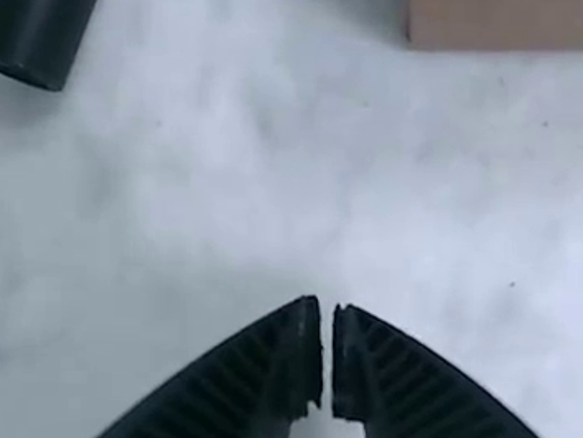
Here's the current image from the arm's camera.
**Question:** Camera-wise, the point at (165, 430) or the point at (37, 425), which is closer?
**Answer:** the point at (165, 430)

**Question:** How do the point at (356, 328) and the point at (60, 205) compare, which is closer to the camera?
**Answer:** the point at (356, 328)

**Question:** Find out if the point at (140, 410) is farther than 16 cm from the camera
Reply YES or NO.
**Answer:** NO

